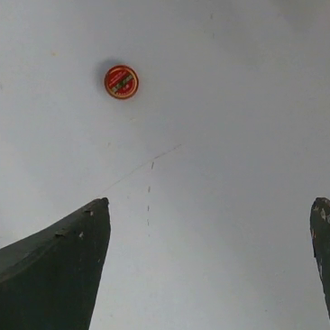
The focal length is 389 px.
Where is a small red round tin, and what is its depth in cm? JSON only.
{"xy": [121, 81], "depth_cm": 29.6}
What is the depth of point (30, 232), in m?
0.29
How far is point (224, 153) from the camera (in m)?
0.32
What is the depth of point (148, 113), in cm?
30.8
